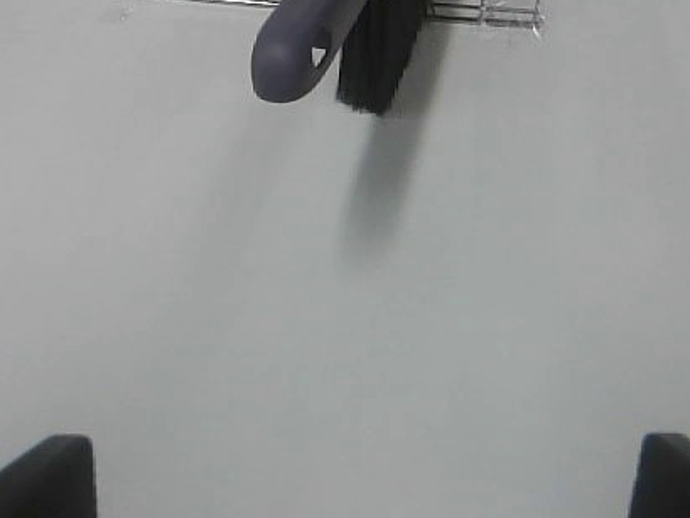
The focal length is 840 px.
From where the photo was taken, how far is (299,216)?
1.491 feet

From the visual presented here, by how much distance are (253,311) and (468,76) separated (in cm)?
22.0

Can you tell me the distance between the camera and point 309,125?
50.1cm

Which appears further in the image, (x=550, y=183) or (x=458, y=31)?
(x=458, y=31)

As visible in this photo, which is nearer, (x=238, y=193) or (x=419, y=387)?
(x=419, y=387)

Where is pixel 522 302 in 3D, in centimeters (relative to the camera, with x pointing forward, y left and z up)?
(41.9, -8.8, -2.2)

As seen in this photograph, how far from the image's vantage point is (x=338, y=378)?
0.390m

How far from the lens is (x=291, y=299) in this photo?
419 millimetres

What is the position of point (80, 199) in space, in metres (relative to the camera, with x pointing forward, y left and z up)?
(0.461, 0.143, 0.032)

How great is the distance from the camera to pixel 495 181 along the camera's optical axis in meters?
0.473

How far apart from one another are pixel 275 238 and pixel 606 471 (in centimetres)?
19.9

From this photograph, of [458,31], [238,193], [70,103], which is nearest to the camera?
[238,193]

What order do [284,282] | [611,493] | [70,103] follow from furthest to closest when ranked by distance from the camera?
[70,103] → [284,282] → [611,493]

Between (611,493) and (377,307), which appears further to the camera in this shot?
(377,307)

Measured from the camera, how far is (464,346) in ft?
1.320

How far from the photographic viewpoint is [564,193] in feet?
1.533

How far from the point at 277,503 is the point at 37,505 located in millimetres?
264

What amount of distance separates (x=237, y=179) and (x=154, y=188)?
4.5 centimetres

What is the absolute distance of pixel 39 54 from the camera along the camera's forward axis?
21.22 inches

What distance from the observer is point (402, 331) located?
40.8 centimetres

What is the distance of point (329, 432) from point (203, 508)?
62mm

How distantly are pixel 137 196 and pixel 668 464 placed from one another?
39.2cm

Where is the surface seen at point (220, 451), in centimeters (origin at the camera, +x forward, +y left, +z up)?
(36.7, 5.4, -8.4)
